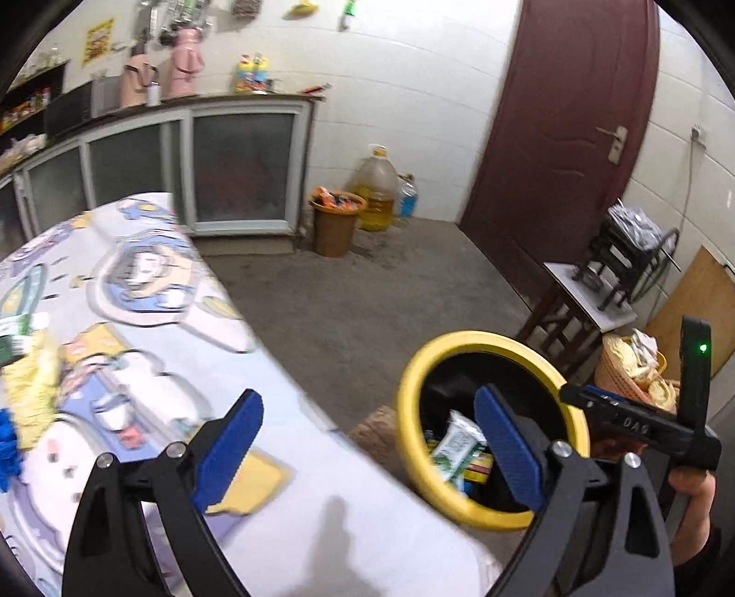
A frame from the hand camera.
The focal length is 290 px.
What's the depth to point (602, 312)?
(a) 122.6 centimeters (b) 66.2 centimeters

(b) 66.2 centimeters

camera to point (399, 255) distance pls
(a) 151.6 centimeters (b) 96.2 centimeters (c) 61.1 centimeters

(a) 151.6 centimeters

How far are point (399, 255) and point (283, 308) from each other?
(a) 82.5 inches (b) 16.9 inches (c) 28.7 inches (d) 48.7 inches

(c) 28.7 inches

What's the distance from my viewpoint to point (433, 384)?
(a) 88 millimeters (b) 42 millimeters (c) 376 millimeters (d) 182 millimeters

(c) 376 millimeters

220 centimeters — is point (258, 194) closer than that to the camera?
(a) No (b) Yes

(b) Yes

